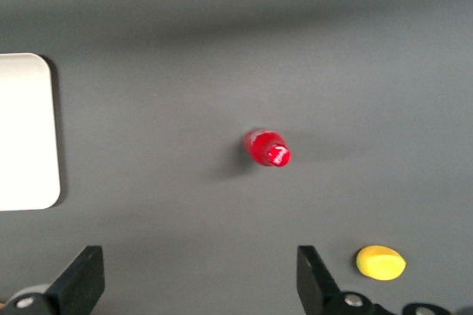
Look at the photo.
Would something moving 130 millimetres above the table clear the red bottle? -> No.
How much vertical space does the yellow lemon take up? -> 44 millimetres.
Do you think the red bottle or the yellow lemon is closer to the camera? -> The red bottle.
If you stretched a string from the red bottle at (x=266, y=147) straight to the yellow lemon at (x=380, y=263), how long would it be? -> 345 millimetres.
